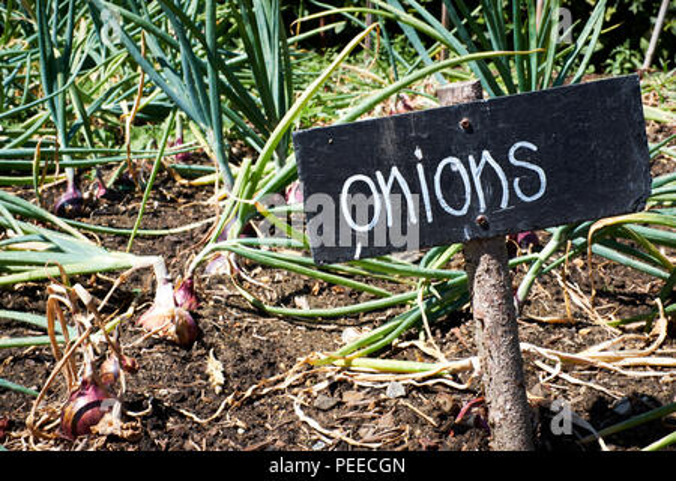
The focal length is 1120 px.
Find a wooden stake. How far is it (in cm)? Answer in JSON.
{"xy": [494, 322], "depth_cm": 95.3}
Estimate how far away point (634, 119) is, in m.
0.91
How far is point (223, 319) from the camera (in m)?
1.25
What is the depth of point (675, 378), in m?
1.10
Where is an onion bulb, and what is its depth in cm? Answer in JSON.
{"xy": [84, 409], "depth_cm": 102.9}
